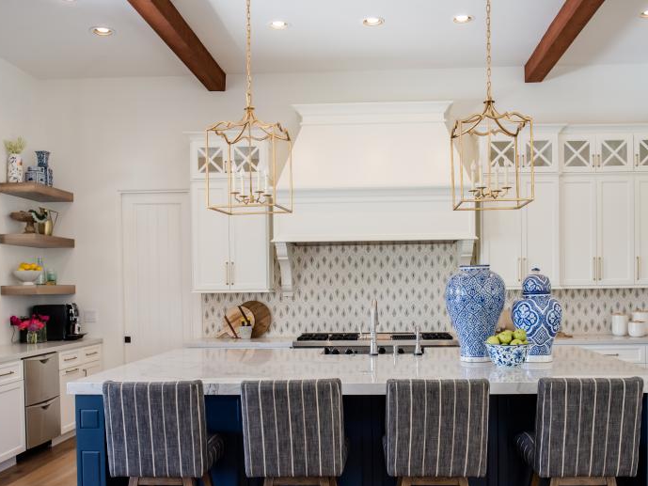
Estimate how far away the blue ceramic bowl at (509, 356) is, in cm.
298.2
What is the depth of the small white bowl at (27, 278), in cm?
520.3
